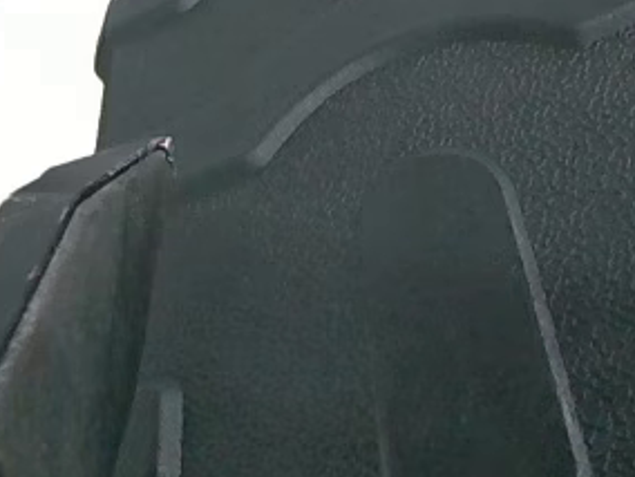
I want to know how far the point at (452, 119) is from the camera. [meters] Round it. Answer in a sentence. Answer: It's roughly 0.13 m from the lens.
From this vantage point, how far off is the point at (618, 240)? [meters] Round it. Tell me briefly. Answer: 0.10 m from the camera.
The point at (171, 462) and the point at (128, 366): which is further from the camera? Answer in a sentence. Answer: The point at (171, 462) is deeper.
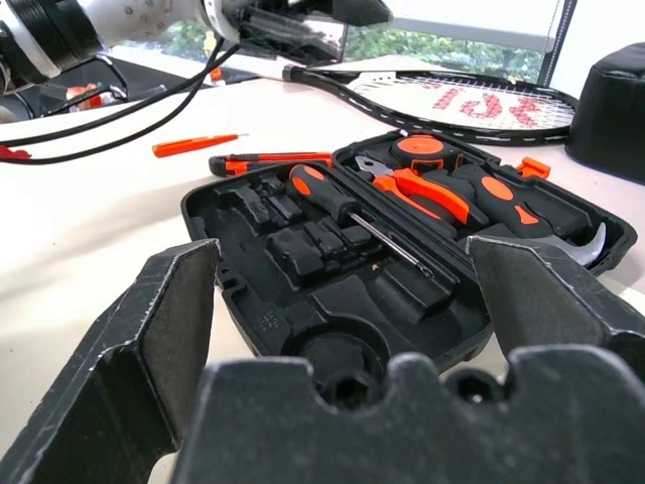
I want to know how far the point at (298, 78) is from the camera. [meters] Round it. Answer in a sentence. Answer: It's roughly 0.69 m from the lens.
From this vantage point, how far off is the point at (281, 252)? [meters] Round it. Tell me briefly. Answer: 0.29 m from the camera.
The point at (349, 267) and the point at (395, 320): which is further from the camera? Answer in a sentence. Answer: The point at (349, 267) is deeper.
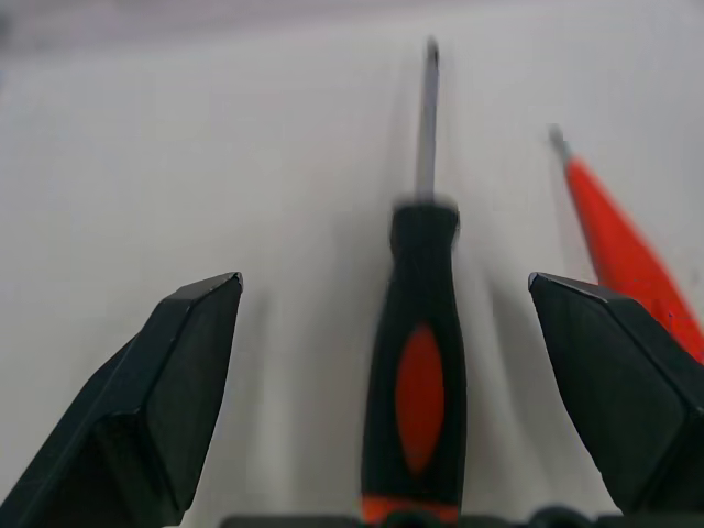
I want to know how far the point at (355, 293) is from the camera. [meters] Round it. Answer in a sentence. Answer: It's roughly 0.12 m from the lens.
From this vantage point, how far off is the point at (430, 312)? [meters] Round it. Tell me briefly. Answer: 0.11 m from the camera.
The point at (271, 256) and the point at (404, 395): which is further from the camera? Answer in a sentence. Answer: The point at (271, 256) is deeper.
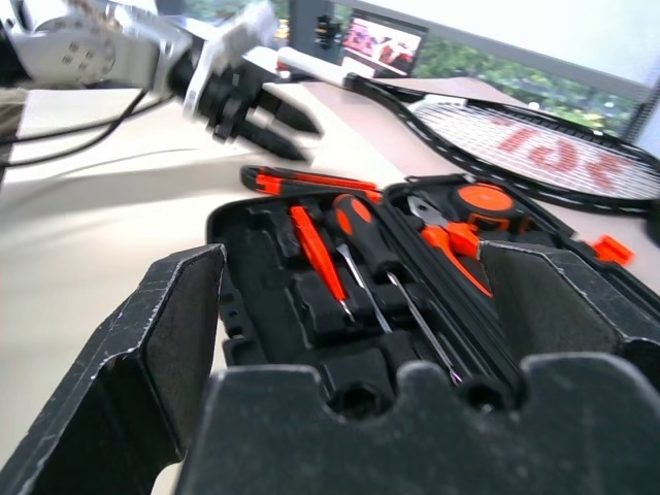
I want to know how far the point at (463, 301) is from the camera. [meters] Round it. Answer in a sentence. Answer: It's roughly 0.25 m from the lens.
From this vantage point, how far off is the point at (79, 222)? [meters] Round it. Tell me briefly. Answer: 0.33 m from the camera.
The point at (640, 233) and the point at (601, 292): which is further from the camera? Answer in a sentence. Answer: The point at (640, 233) is deeper.
